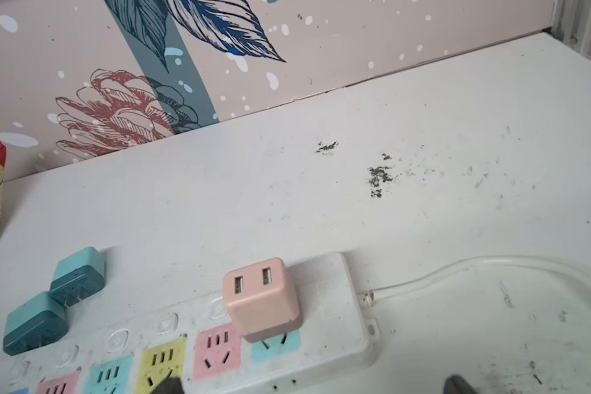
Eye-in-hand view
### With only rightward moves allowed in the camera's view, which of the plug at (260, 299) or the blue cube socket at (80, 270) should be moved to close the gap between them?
the blue cube socket

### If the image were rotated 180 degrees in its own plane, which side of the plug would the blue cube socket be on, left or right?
right

